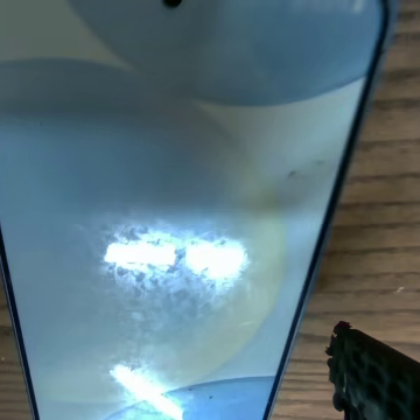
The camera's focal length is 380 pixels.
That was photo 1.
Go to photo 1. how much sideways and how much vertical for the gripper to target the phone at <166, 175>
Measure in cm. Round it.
right: 0 cm, up: 4 cm
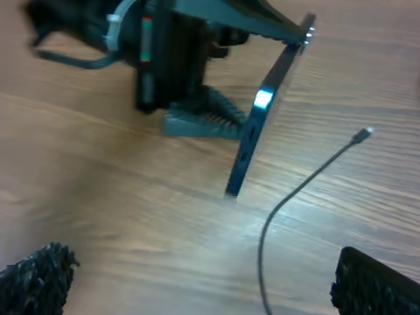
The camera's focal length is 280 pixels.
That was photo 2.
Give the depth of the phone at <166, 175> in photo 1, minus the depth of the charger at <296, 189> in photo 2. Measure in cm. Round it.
-30 cm
